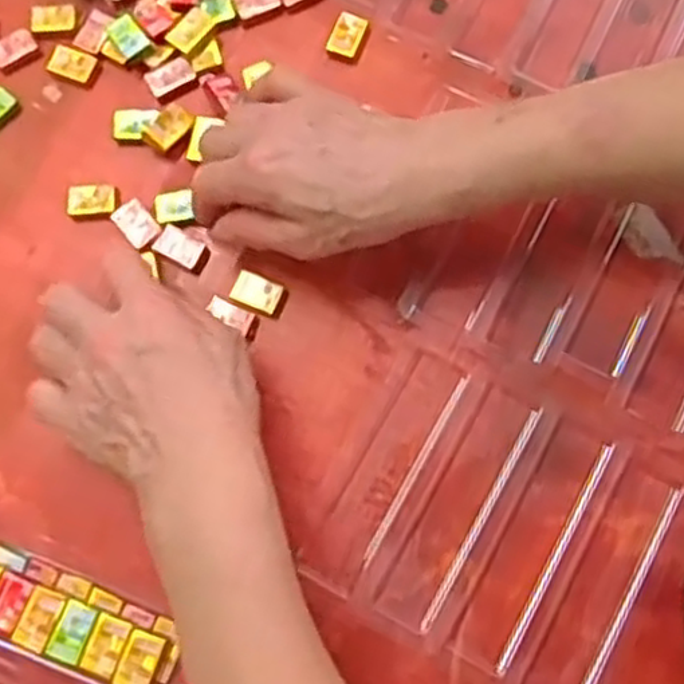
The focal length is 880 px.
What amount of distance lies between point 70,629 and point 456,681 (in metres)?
0.18

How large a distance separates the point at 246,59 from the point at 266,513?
0.26m

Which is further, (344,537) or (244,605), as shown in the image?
(344,537)

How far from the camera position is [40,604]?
427 mm

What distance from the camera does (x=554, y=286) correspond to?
459mm

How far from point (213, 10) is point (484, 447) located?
28.9 cm

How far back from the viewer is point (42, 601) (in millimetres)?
428

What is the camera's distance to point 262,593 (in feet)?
1.15

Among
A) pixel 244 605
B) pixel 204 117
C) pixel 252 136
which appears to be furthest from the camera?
pixel 204 117

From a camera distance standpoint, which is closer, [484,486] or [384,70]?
[484,486]

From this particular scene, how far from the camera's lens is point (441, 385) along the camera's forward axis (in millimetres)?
452

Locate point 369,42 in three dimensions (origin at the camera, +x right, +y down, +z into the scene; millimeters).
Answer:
(16, -171, 489)

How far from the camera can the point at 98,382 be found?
15.50 inches

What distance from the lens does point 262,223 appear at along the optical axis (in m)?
0.42

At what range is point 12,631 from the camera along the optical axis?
16.79 inches

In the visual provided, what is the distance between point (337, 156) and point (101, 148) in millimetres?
162

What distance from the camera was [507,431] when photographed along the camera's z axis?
44.5 cm

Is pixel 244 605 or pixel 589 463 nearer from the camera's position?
pixel 244 605

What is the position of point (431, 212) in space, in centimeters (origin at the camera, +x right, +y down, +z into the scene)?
(4.1, -5.9, 39.9)

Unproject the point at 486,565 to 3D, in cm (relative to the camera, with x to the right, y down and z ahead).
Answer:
(7.0, 10.7, 43.5)

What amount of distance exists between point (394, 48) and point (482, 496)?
0.818 ft

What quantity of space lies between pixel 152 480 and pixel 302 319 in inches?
4.96

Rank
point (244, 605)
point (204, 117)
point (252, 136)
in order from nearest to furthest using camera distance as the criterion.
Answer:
1. point (244, 605)
2. point (252, 136)
3. point (204, 117)
